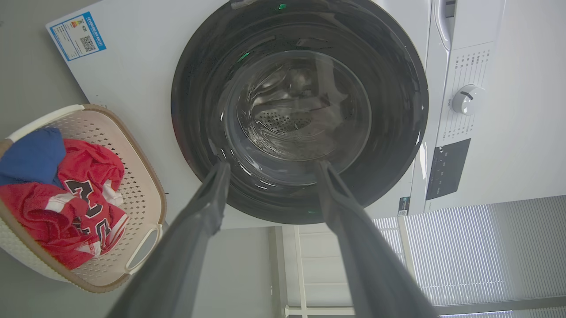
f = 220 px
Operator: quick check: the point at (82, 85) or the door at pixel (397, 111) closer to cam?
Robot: It's the door at pixel (397, 111).
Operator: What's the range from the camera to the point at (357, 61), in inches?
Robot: About 14.7in.
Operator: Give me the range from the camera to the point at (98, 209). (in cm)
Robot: It's roughly 40.8cm from the lens.
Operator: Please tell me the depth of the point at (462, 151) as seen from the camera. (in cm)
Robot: About 47.9cm from the camera.
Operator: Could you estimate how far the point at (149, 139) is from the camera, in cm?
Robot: I'd estimate 51.5cm.
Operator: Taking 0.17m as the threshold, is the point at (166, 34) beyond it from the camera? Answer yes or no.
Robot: yes
